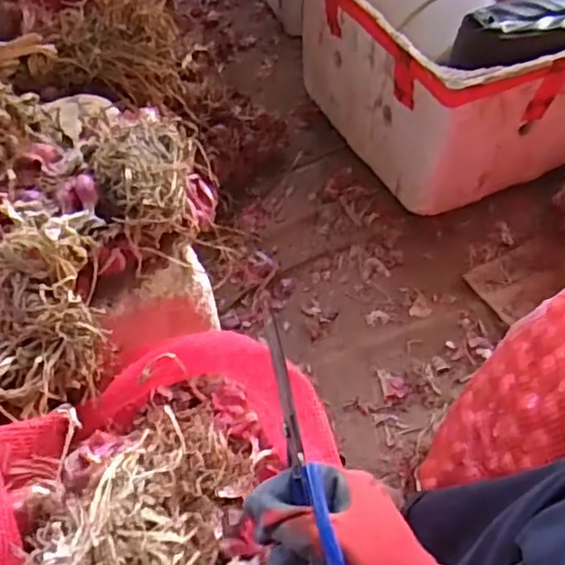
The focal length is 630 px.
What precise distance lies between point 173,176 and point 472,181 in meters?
0.698

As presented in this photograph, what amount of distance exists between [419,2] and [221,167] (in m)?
0.463

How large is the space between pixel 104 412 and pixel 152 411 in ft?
0.142

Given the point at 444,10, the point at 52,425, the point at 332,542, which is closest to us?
the point at 332,542

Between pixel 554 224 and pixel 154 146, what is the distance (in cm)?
85.0

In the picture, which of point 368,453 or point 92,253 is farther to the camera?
point 368,453

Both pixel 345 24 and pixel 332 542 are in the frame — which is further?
pixel 345 24

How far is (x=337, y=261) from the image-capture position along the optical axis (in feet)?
3.765

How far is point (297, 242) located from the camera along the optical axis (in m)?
1.180

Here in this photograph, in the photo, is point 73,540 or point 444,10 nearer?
point 73,540

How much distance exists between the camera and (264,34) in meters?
1.670

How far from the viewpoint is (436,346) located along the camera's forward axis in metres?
1.047

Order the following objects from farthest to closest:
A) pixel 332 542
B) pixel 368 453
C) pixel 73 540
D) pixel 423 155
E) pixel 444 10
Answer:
pixel 444 10, pixel 423 155, pixel 368 453, pixel 73 540, pixel 332 542

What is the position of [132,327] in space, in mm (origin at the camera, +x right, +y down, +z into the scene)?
(-165, 50, 690)

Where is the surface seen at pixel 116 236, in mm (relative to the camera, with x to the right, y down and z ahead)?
(-168, -46, 638)

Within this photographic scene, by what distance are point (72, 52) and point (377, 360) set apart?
0.659 meters

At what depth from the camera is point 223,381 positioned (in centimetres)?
60.8

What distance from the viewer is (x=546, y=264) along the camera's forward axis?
113.0 cm

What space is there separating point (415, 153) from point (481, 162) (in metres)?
0.136

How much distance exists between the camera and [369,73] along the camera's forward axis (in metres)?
1.152

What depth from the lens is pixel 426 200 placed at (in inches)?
45.13

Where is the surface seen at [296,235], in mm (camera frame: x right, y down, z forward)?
(26, -88, 1190)

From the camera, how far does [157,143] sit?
67.3 cm
